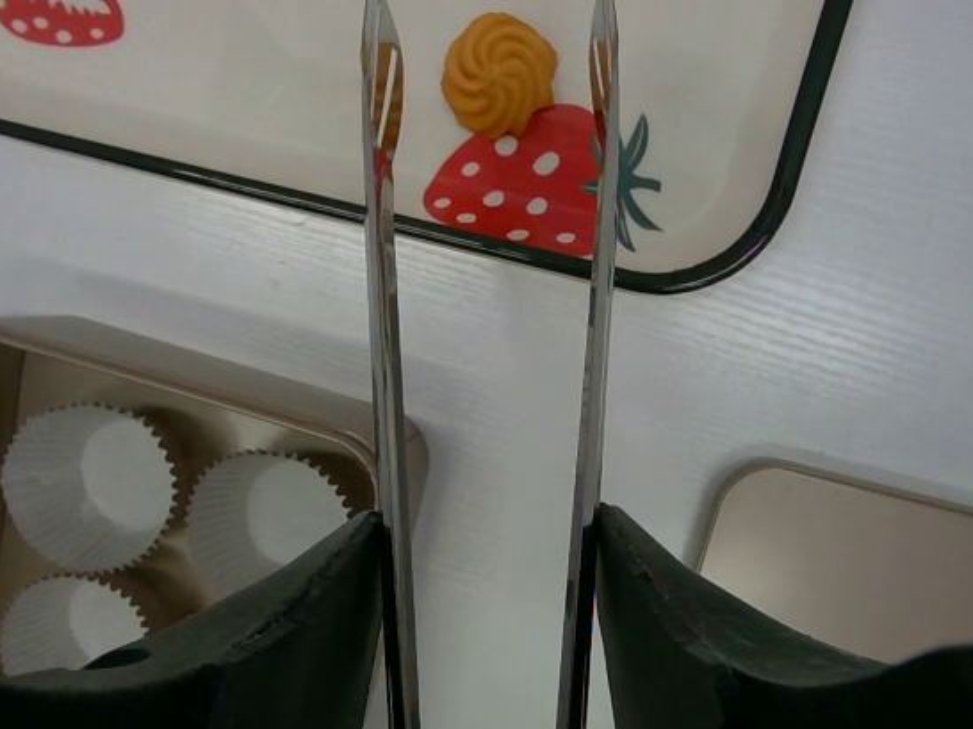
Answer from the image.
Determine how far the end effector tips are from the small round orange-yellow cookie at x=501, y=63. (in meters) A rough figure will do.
roughly 0.18 meters
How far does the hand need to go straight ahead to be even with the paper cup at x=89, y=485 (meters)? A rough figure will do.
roughly 0.10 meters
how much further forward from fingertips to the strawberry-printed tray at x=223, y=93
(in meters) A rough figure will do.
roughly 0.19 meters
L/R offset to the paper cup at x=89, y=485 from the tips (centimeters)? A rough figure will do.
left: 18 centimeters
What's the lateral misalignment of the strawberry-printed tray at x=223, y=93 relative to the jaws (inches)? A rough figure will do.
left: 4 inches
